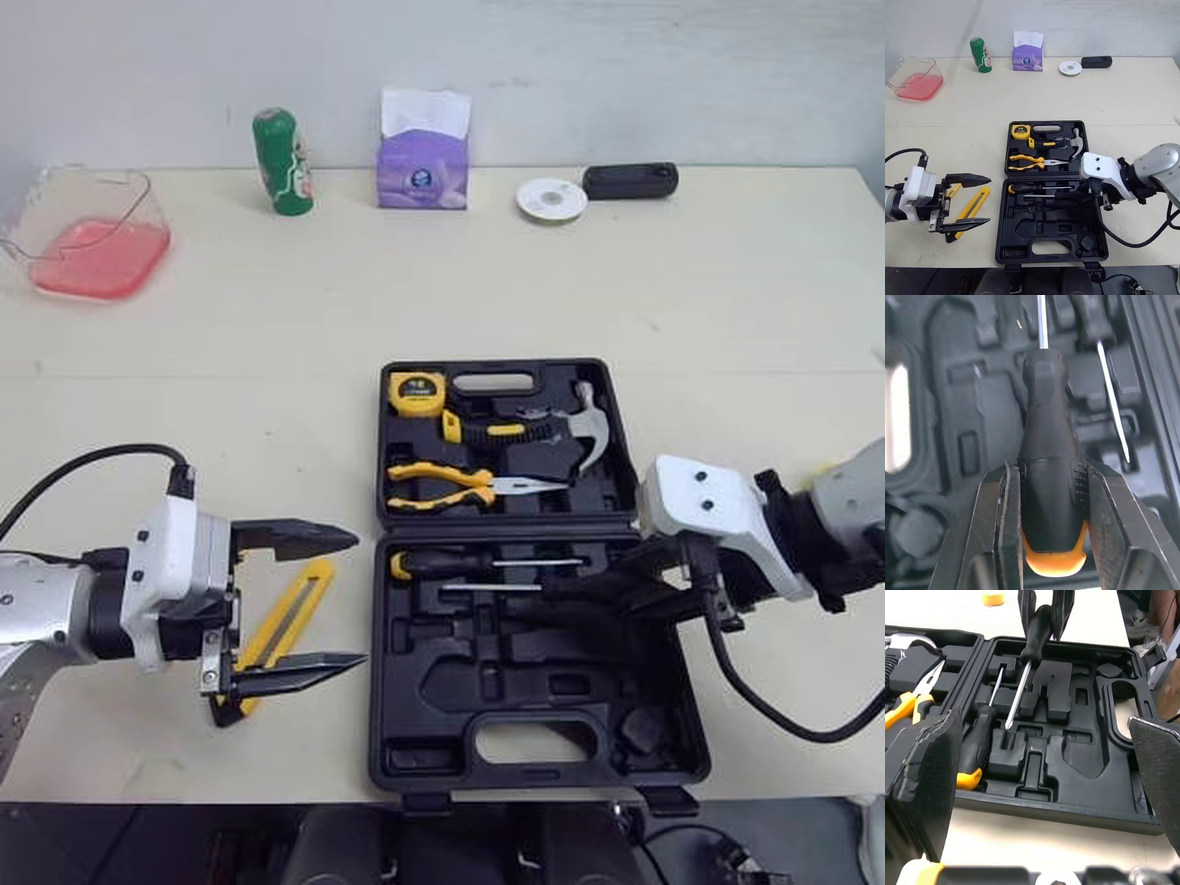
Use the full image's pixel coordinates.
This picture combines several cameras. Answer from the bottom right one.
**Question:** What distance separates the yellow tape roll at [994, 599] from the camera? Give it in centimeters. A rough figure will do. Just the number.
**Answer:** 48

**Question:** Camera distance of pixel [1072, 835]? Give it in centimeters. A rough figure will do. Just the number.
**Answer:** 19

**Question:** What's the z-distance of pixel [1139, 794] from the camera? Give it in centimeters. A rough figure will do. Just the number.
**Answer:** 19

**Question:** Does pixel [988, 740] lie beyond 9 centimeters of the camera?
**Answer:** Yes.

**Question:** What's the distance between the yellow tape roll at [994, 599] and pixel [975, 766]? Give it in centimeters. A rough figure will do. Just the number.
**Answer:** 41

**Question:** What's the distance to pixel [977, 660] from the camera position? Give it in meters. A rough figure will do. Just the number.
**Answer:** 0.28

